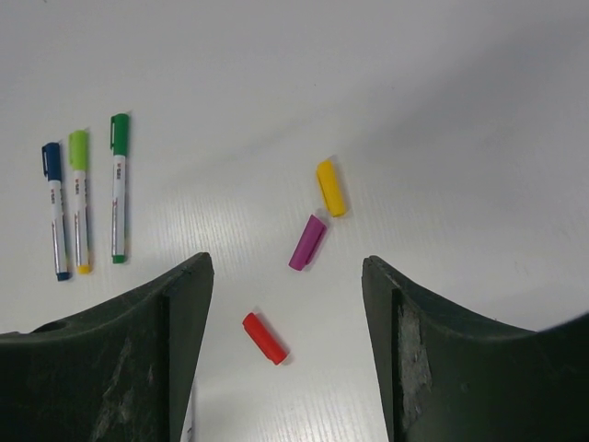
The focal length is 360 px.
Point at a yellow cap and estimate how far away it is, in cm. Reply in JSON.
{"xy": [326, 170], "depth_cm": 26.8}
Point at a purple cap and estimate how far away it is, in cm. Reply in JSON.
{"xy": [316, 229], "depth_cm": 26.5}
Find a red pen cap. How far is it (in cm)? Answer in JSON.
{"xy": [271, 347], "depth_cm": 26.5}
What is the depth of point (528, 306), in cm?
22.5
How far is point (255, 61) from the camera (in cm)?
30.8
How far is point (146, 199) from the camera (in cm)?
32.5
